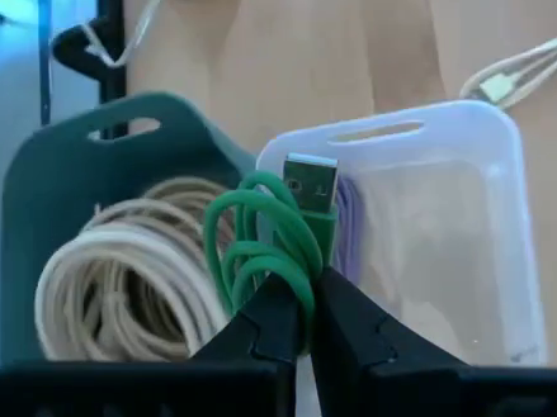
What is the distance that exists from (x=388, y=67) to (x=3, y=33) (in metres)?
2.221

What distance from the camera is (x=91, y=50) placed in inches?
15.86

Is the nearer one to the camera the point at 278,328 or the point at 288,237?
the point at 278,328

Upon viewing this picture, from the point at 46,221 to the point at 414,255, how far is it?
0.908 feet

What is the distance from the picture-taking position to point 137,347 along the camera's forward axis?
0.960ft

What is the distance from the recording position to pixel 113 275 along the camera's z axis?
12.09 inches

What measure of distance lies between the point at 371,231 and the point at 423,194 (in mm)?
43

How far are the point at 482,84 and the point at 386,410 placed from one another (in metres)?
0.268

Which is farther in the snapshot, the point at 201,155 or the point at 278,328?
the point at 201,155

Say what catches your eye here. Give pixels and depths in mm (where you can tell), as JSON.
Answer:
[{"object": "bundled green USB cable", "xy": [269, 236]}, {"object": "dark green bin", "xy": [60, 186], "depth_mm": 317}, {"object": "cream cable coil", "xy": [136, 275]}, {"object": "metal USB plug", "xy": [310, 183], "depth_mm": 102}]

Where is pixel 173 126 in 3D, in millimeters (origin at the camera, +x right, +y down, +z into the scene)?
(-71, -55, 272)

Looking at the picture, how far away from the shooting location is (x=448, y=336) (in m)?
0.271

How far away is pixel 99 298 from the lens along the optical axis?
1.015 feet

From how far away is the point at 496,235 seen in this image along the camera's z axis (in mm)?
266

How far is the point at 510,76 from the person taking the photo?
26.4cm

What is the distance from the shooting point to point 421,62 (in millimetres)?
295

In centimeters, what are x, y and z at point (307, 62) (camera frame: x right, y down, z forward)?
(2.3, -11.7, 33.1)

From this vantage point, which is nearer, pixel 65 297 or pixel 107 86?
pixel 65 297
